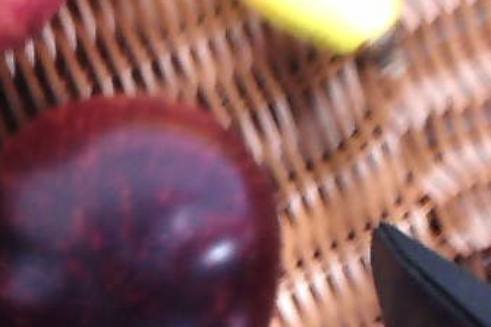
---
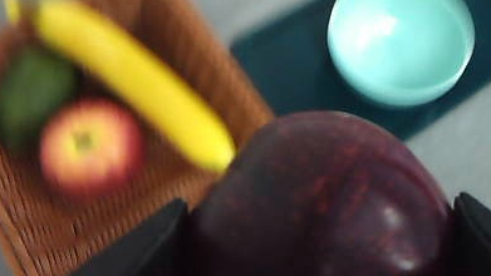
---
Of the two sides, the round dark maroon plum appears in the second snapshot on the right.
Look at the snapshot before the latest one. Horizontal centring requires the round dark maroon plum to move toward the right.
